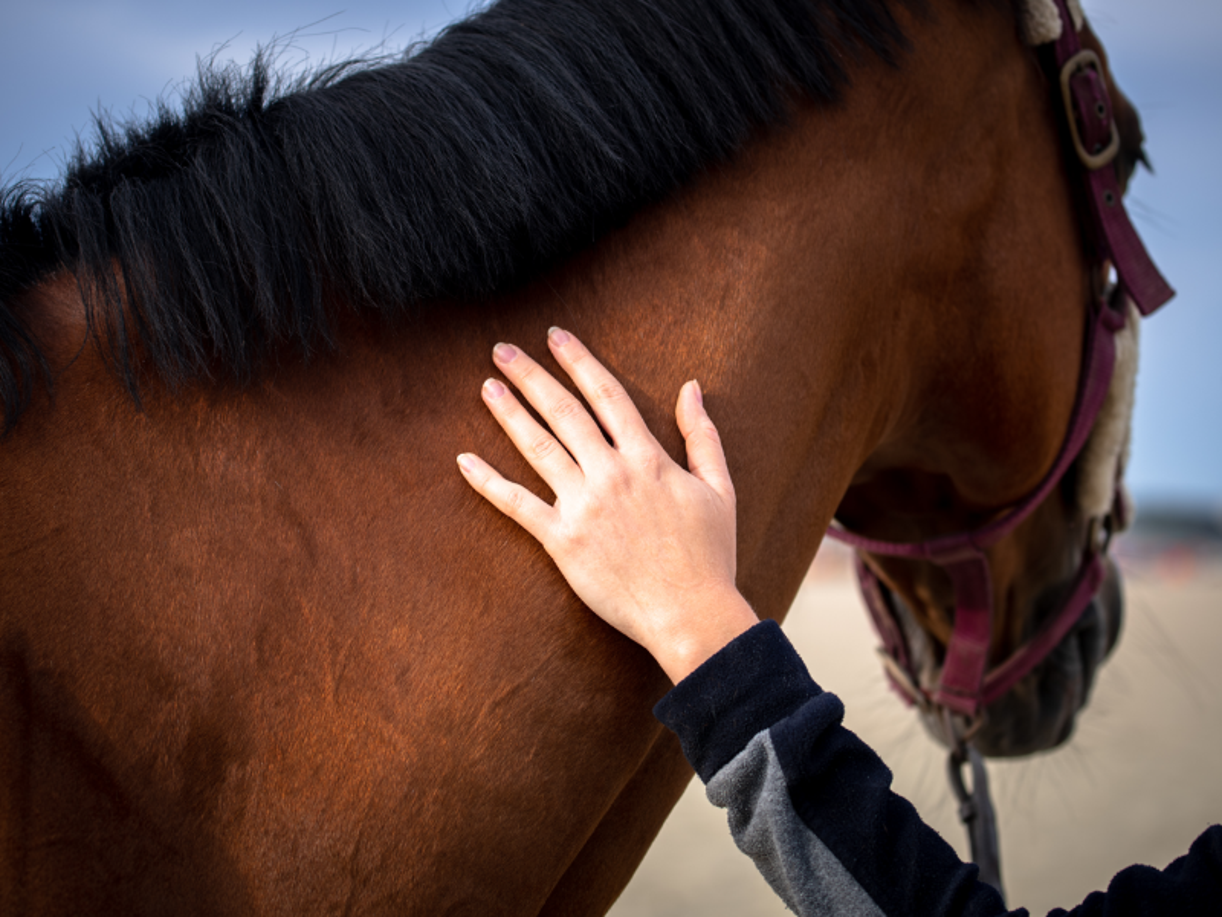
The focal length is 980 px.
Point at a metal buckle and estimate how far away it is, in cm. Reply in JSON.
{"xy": [1070, 110], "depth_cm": 52.7}
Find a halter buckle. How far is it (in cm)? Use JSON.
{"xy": [1097, 109], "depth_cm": 53.6}
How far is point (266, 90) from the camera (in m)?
0.412
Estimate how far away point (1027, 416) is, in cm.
53.4
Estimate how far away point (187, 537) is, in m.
0.360
